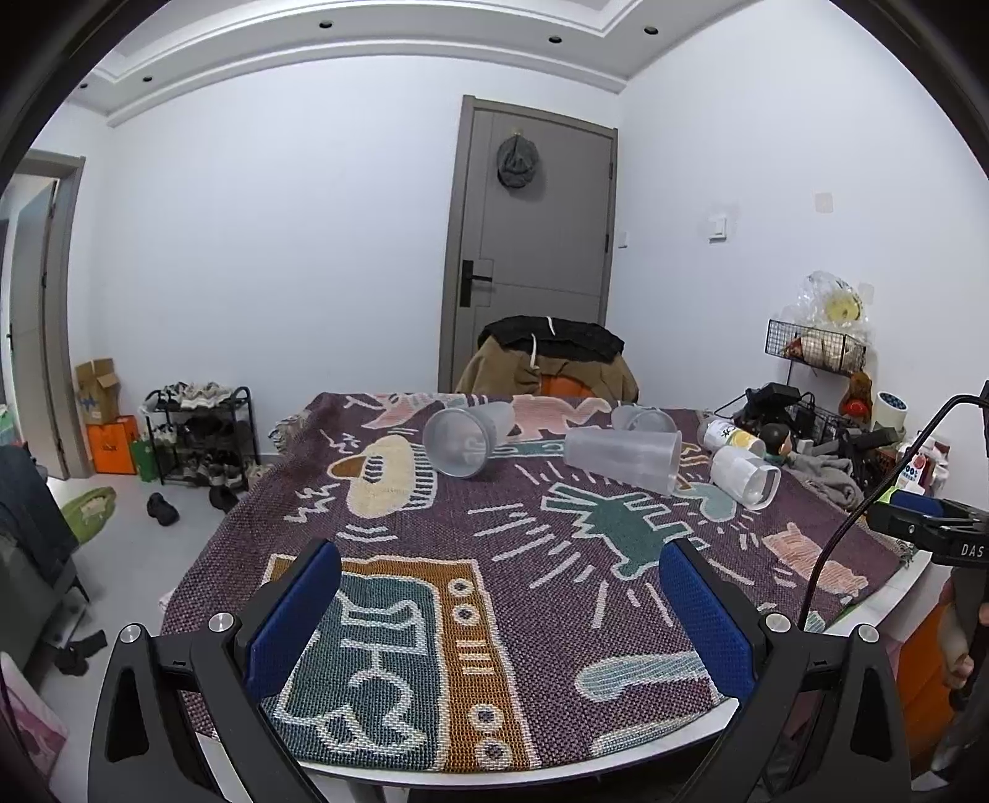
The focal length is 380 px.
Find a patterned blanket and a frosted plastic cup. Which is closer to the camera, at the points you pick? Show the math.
Patterned blanket: at (499, 626), depth: about 25.1 cm
Frosted plastic cup: at (462, 438), depth: about 45.8 cm
Comparison: 25.1 < 45.8
Closer to the camera: patterned blanket
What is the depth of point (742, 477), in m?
0.43
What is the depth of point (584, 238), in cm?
182.6
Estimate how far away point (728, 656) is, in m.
0.06
